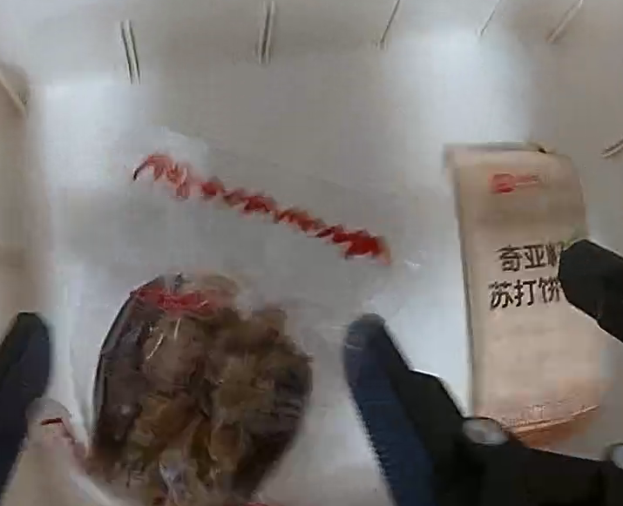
Question: So how far away from us is the spot at (518, 406) in this picture (inches)?
Answer: The spot at (518, 406) sits about 7.9 inches away.

Question: What's the distance from my viewpoint to the spot at (153, 425) (inches)?
Answer: The spot at (153, 425) sits about 6.9 inches away.

Question: Is the spot at (263, 244) at less than 4 inches from the camera? True or false?
Answer: False.

Question: Give me the depth of the spot at (19, 305). Use inches.
Answer: The camera is 7.0 inches from the spot at (19, 305).

Question: What's the distance from my viewpoint to the spot at (352, 35) (inches)?
Answer: 9.0 inches, roughly.

Question: depth from camera for the spot at (211, 406)
Use inches.
Answer: That's 7.1 inches.

Question: Distance of the spot at (99, 465) from the lens (inches)?
Answer: I'd estimate 6.9 inches.

